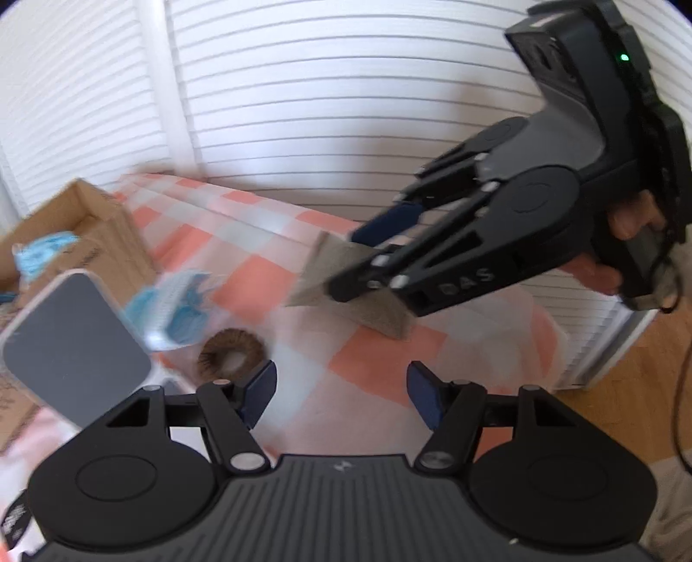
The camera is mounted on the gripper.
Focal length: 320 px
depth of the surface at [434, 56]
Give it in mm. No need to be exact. Approximately 270 millimeters.
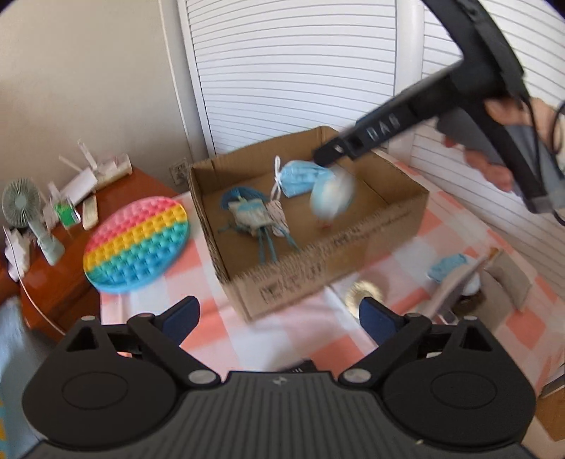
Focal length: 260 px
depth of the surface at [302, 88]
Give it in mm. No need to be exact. Approximately 580 millimeters.
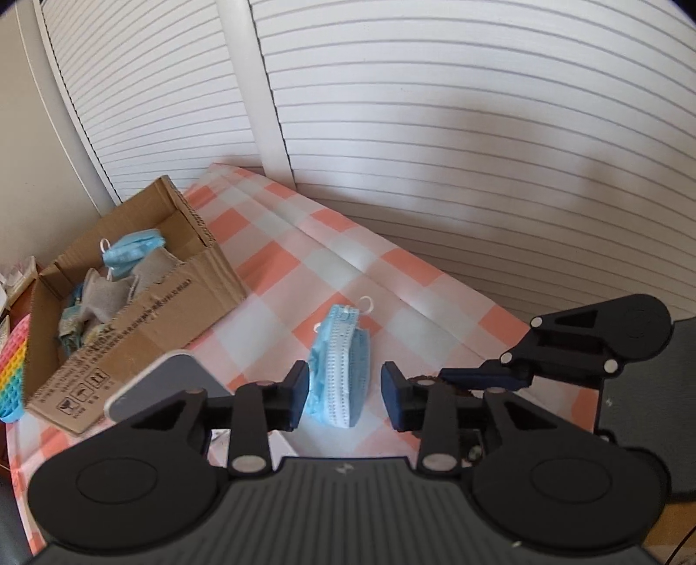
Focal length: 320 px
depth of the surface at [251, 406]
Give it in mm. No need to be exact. Approximately 88 millimeters.
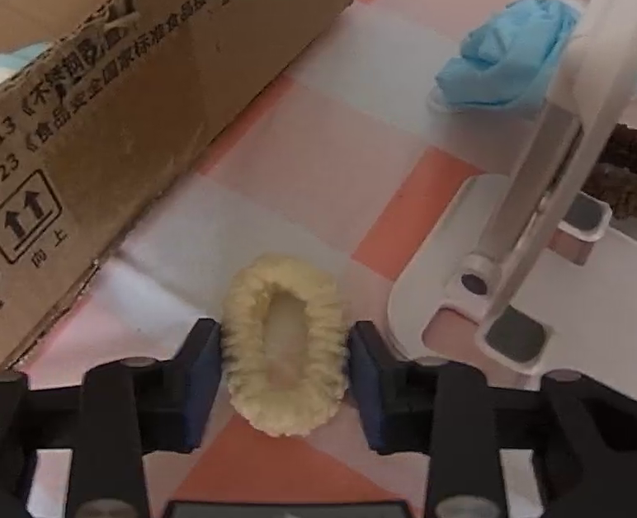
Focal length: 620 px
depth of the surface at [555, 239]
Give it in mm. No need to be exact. Approximately 181 millimeters.
